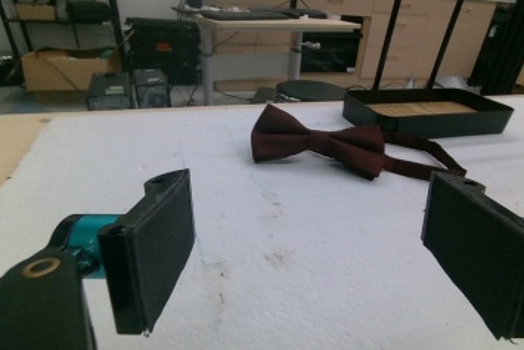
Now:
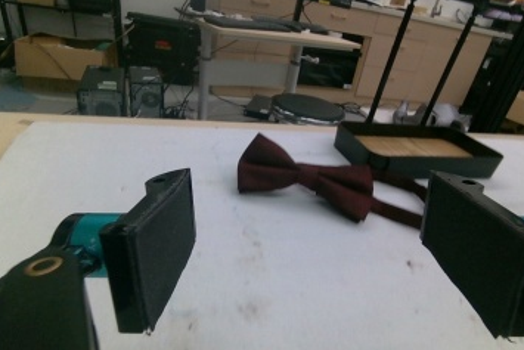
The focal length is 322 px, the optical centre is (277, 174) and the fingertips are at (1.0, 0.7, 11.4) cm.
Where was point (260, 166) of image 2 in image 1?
[272, 134]
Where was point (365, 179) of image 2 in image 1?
[376, 138]
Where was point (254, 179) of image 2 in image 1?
[268, 147]
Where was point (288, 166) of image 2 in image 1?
[300, 132]
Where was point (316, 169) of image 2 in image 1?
[327, 133]
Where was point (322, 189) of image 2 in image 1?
[334, 152]
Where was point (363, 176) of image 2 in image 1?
[374, 135]
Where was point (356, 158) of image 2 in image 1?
[365, 123]
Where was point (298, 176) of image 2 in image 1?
[310, 140]
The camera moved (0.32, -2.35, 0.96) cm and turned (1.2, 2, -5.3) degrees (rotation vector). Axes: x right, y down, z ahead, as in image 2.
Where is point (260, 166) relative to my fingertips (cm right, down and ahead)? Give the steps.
In image 1: (272, 134)
Lens distortion: small
Corrected for the turn = (272, 134) rotated by (-1.2, -2, 5.3) degrees = (264, 140)
Parallax in y = 140 - 166 = -26 px
Pixels from centre = 140 - 174 = -34 px
Depth = (focal length * move down - pixels from centre * move ahead) / parallax = (322 * (-2.35) - (-34) * 0.96) / (-26) = (-756.7 - (-32.64)) / (-26) = -724.06 / (-26) = 27.8 cm
Right of the camera = (x - centre x) * depth / focal length = (260 - 277) * 27.8 / 322 = -1.5 cm
Down from the camera = (y - centre y) * depth / focal length = (166 - 174) * 27.8 / 322 = -0.7 cm
From the fingertips = (right, down, depth) - fingertips = (-1.5, -0.7, 27.8) - (1.0, 0.7, 11.4) = (-2.5, -1.4, 16.4) cm
Would the fingertips close on that exact spot? no
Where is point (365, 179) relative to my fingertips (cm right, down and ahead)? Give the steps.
In image 1: (376, 138)
Lens distortion: small
Corrected for the turn = (376, 138) rotated by (-1.2, -2, 5.3) degrees = (366, 154)
Parallax in y = 154 - 179 = -25 px
Pixels from centre = 154 - 174 = -20 px
Depth = (focal length * move down - pixels from centre * move ahead) / parallax = (322 * (-2.35) - (-20) * 0.96) / (-25) = (-756.7 - (-19.2)) / (-25) = -737.5 / (-25) = 29.5 cm
Right of the camera = (x - centre x) * depth / focal length = (365 - 277) * 29.5 / 322 = 8.1 cm
Down from the camera = (y - centre y) * depth / focal length = (179 - 174) * 29.5 / 322 = 0.5 cm
From the fingertips = (right, down, depth) - fingertips = (8.1, 0.5, 29.5) - (1.0, 0.7, 11.4) = (7.1, -0.2, 18.1) cm
Would the fingertips close on that exact spot? no
